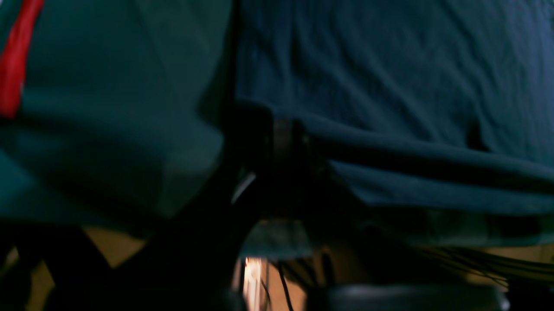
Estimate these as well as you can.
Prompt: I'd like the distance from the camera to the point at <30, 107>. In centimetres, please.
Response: 13.9 cm.

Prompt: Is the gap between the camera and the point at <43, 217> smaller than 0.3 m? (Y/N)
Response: Y.

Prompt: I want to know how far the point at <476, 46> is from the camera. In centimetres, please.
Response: 24.8 cm.

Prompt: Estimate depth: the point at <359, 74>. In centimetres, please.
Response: 20.5 cm.

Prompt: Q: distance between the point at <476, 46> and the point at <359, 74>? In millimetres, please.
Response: 155 mm.

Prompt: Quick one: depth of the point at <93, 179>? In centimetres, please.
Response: 14.7 cm.

